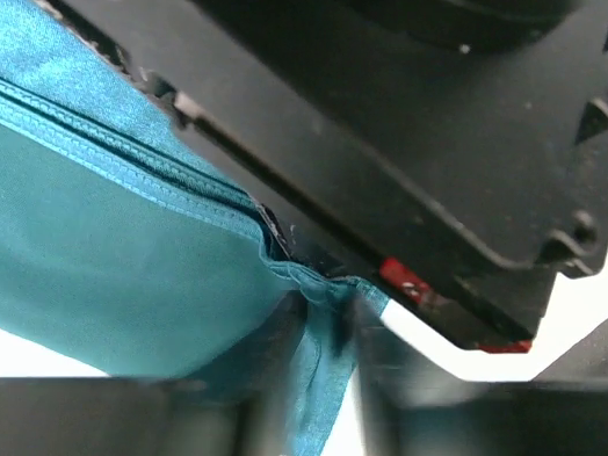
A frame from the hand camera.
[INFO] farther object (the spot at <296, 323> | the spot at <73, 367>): the spot at <73, 367>
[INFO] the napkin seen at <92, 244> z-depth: 0.164 m
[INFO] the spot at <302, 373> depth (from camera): 0.156 m
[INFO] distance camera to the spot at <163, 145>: 0.150 m
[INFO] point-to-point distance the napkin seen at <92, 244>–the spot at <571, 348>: 0.170 m
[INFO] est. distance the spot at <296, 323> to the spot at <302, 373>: 0.036 m
